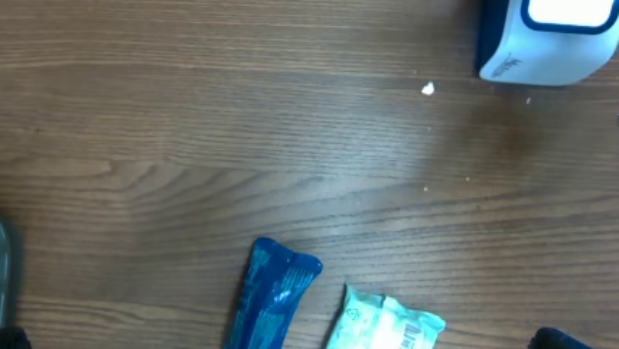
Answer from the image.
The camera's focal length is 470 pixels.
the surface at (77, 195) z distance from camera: 40 centimetres
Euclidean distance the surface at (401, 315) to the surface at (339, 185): 12 centimetres
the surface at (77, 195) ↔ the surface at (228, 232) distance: 14 centimetres
